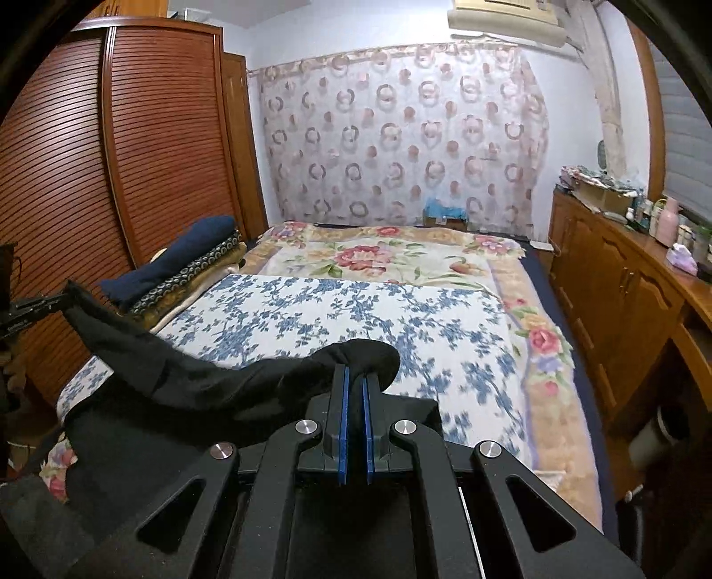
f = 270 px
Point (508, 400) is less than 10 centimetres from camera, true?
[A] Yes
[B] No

[B]

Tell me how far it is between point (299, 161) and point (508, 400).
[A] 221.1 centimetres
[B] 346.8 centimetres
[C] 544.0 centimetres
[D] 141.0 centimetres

[A]

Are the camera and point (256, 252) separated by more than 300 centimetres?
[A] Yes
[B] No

[B]

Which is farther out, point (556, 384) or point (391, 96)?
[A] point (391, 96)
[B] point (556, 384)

[A]

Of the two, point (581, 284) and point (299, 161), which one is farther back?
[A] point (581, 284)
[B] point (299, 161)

[B]

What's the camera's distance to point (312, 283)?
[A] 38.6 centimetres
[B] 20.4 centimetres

[A]

